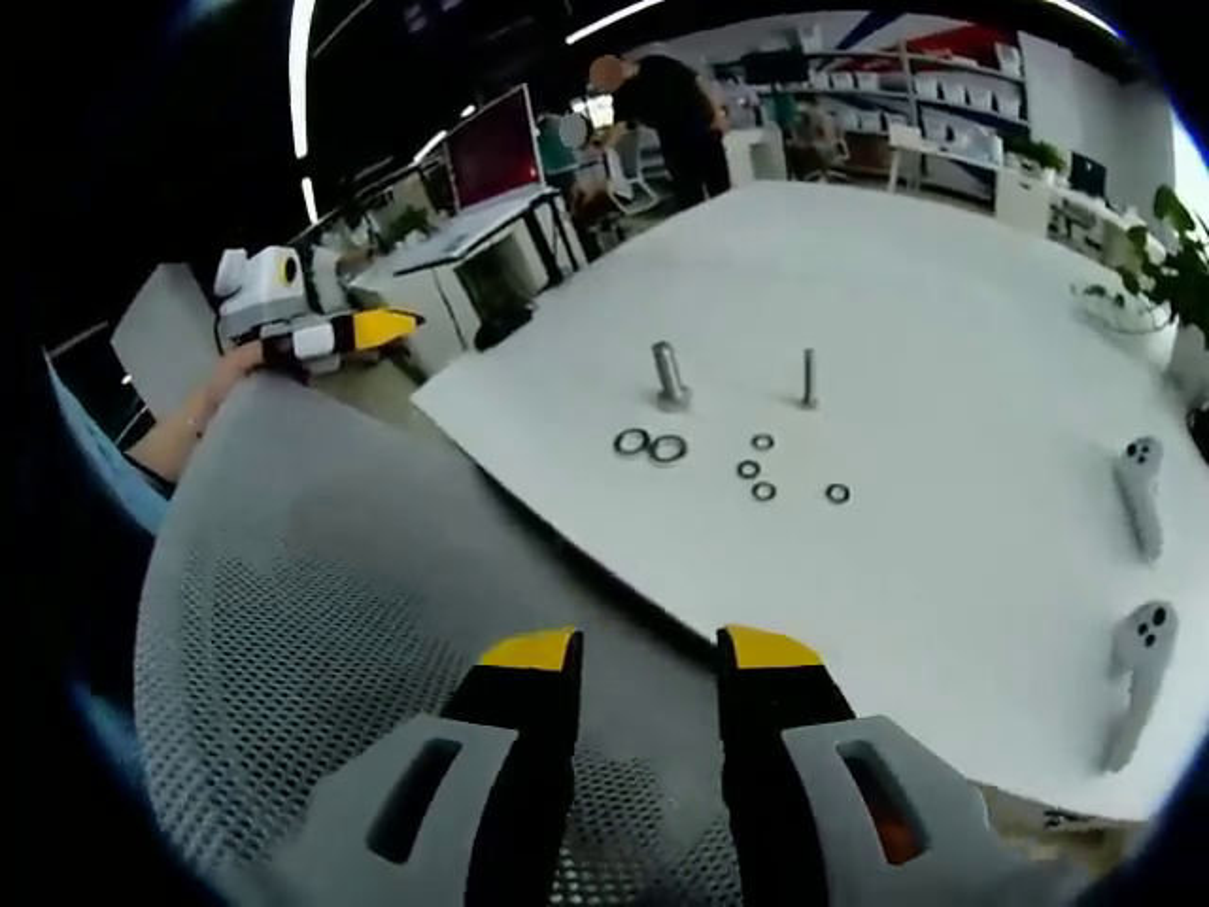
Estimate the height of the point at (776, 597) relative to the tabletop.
0.000 m.
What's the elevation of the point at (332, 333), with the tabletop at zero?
0.219 m.
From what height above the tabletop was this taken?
0.257 m.
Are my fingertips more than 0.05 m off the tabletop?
Yes.
